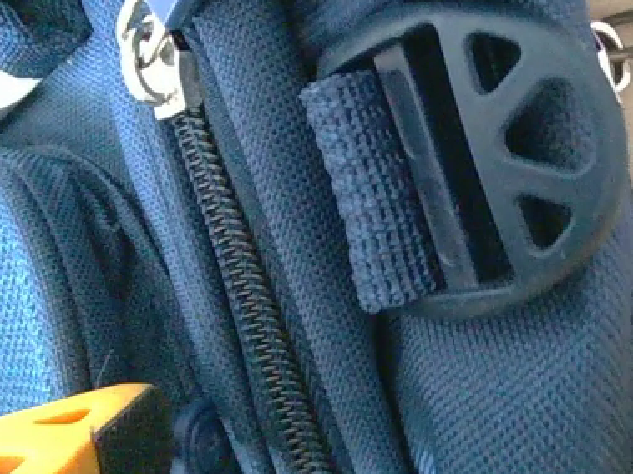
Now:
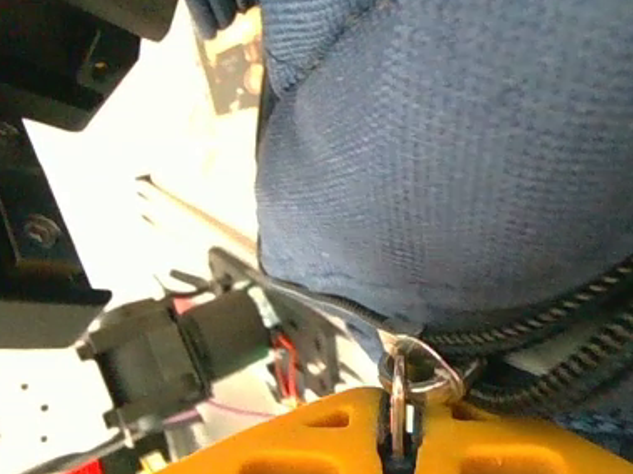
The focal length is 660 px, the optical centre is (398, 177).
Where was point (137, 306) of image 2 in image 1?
out of view
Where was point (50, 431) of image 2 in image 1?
out of view
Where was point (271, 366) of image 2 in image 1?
out of view
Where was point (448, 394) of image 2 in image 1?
moved
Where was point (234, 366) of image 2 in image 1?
out of view
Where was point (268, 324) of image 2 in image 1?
out of view
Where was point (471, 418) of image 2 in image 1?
on the gripper
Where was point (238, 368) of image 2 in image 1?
out of view
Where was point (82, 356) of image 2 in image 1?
out of view
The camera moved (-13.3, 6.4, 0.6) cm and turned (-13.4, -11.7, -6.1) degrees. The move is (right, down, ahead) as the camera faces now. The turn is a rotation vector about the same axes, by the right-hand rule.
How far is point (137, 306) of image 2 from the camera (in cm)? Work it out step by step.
In image 1: out of view, so can't triangulate
Depth ≈ 48.3 cm
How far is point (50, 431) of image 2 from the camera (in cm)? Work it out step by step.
In image 1: out of view, so can't triangulate
Depth ≈ 41.0 cm
